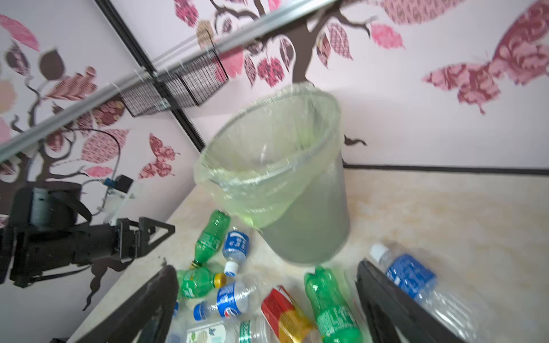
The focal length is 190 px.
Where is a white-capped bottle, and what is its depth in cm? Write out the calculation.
Pixel: (237, 242)
Edges: (223, 247), (247, 254)
Size in the image = √((247 − 223)² + (254 − 247)²) = 25 px
Actual size ≈ 6.1 cm
Depth = focal length × actual size / size in the image = 190 × 6.1 / 25 = 46.4 cm
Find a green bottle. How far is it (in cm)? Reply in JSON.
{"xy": [338, 327], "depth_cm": 28.7}
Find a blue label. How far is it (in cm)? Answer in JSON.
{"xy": [407, 272], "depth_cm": 30.0}
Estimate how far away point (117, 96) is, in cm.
66.7
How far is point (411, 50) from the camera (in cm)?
39.5
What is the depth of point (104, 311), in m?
0.553
